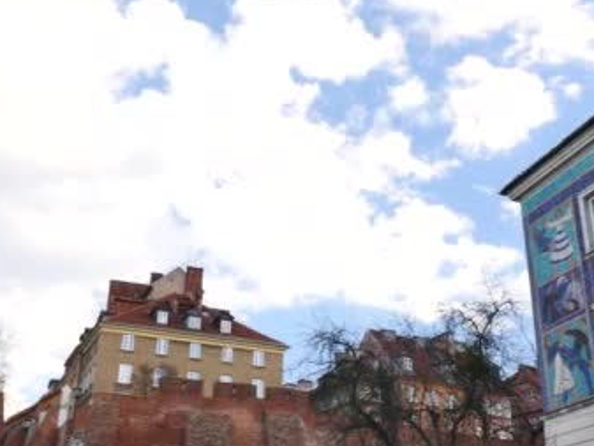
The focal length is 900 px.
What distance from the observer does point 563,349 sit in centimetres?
2136

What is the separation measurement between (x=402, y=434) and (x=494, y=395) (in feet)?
11.9

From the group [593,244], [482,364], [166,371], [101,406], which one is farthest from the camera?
[166,371]

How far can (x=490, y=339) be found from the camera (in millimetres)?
25659

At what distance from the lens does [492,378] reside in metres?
25.5

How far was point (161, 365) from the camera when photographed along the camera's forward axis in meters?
56.9

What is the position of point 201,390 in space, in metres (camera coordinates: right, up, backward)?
(-4.94, -8.70, -47.27)

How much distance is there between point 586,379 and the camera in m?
20.3

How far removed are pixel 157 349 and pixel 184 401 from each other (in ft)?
35.9

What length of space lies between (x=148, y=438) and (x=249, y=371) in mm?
15726

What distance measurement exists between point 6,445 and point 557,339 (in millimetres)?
49964

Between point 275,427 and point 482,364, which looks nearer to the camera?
point 482,364

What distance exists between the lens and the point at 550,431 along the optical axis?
21.1m

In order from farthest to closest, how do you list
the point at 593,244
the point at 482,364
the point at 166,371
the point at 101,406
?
1. the point at 166,371
2. the point at 101,406
3. the point at 482,364
4. the point at 593,244

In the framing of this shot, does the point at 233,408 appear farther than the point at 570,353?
Yes

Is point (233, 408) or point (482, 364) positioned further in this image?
point (233, 408)

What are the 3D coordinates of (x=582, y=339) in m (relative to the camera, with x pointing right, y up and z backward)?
(6.58, -2.68, -20.70)

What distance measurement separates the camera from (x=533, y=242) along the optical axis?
23.5 meters

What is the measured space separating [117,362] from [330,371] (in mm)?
32157

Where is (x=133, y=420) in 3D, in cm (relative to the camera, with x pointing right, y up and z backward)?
(-814, -980, -4529)

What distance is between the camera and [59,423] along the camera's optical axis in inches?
2057

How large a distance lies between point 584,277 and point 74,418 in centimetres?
3408

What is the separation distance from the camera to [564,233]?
2209 cm
